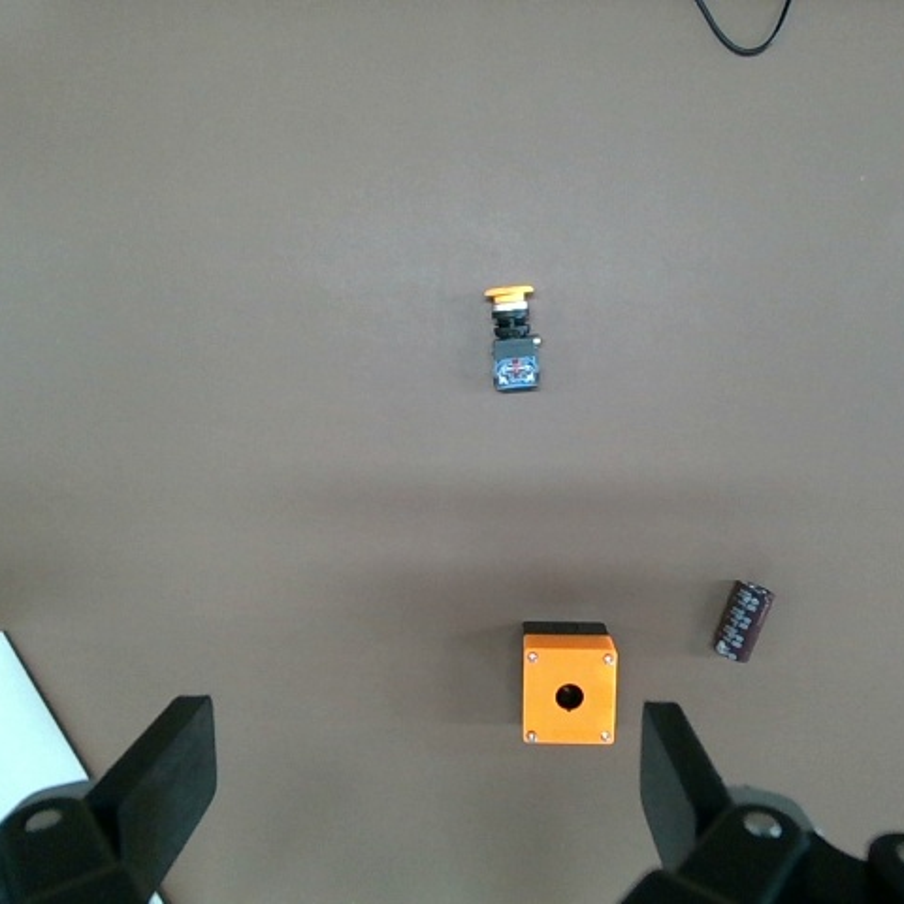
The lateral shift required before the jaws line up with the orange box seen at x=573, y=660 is 84 mm right.
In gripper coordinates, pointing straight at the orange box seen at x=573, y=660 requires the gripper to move down.
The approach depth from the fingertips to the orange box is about 384 mm.
